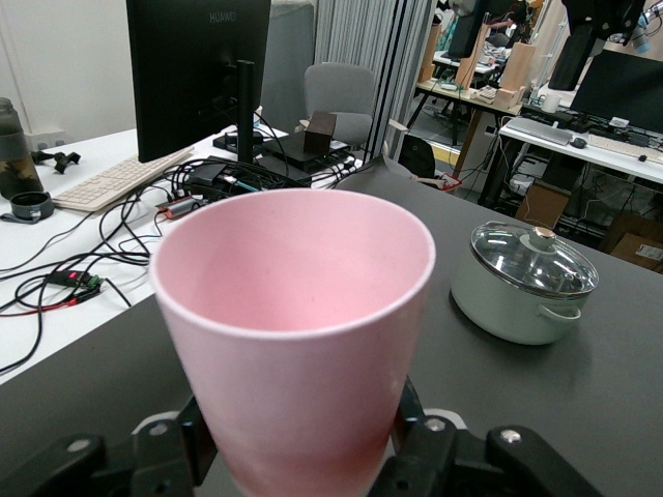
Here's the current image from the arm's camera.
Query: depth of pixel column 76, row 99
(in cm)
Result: 210.4 centimeters
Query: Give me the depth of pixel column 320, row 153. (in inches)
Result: 49.1 inches
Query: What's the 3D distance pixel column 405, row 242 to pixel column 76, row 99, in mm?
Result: 2552 millimeters
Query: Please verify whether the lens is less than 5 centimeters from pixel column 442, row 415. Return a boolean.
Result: False
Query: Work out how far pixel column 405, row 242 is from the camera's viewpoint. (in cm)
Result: 12.1 centimeters
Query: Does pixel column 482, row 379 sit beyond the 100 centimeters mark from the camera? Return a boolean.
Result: False
